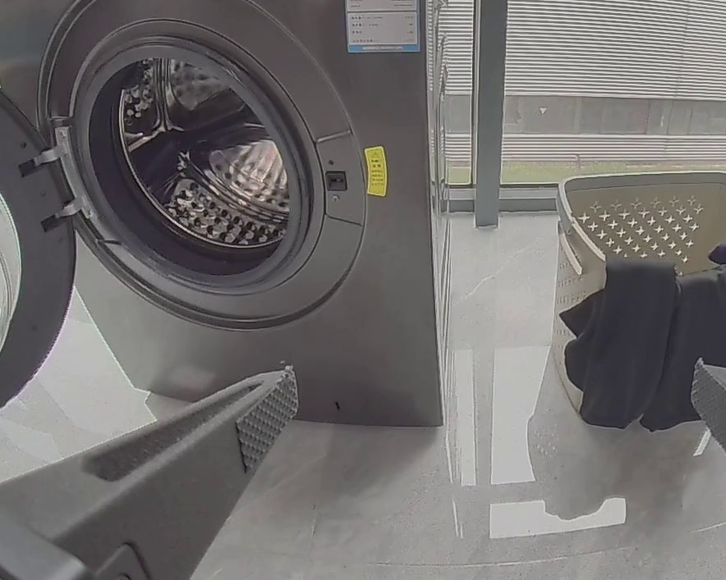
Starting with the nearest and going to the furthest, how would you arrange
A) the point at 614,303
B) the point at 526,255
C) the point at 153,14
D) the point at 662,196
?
the point at 153,14, the point at 614,303, the point at 662,196, the point at 526,255

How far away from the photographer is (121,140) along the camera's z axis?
563mm

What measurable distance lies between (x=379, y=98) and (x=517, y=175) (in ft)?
3.186

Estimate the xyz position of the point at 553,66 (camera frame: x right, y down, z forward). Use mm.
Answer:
(505, -597, 966)

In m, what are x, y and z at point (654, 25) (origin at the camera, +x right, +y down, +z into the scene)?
(0.777, -0.696, 0.816)

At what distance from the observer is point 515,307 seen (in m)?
0.911

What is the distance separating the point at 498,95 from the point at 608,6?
1.383 feet

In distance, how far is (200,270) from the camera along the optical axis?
0.604m

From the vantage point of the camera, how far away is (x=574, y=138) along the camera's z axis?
1.094 meters

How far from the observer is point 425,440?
2.357 ft

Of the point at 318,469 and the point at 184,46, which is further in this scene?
the point at 318,469

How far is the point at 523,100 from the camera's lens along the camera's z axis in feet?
3.449

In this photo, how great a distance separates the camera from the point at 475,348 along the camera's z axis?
2.780ft

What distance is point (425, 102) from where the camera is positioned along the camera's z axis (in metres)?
0.364

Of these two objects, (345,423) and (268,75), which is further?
(345,423)

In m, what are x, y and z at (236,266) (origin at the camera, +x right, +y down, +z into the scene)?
(-0.170, -0.027, 0.594)

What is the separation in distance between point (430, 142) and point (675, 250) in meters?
0.629

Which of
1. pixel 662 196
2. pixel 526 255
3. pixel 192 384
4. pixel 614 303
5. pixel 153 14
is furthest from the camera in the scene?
pixel 526 255

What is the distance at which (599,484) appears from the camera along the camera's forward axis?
1.936ft

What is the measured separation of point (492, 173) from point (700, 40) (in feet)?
2.473

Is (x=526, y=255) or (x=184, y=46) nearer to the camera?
(x=184, y=46)

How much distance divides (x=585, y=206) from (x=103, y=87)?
2.365ft

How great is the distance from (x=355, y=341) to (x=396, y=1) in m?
0.425
